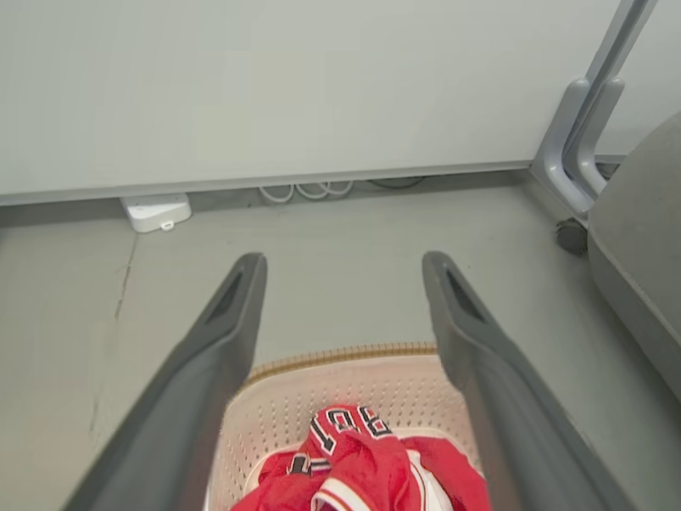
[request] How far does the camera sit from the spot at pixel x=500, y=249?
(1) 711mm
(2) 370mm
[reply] 1
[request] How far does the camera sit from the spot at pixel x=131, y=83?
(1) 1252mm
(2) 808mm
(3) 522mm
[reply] 3
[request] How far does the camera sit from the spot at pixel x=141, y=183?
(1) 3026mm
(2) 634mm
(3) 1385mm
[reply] 2
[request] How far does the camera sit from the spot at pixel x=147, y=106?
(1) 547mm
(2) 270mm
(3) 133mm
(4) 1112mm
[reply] 1
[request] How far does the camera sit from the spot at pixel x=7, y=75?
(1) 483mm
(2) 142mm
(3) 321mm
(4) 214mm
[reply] 1
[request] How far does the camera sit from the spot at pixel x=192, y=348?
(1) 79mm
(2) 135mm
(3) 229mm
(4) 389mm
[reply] 1
